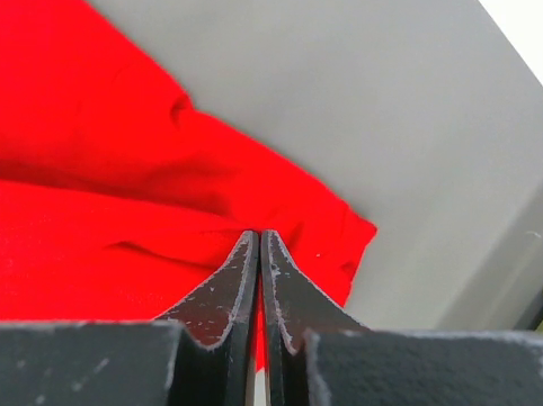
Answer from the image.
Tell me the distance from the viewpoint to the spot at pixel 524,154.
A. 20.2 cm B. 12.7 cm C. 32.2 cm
C. 32.2 cm
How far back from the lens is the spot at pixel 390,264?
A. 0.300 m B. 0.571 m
A. 0.300 m
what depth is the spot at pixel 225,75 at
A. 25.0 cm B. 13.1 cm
A. 25.0 cm
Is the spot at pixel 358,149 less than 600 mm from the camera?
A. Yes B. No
A. Yes
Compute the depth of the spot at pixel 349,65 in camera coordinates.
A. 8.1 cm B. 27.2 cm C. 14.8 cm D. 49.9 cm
B. 27.2 cm
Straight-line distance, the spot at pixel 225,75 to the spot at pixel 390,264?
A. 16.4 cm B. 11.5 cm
A. 16.4 cm
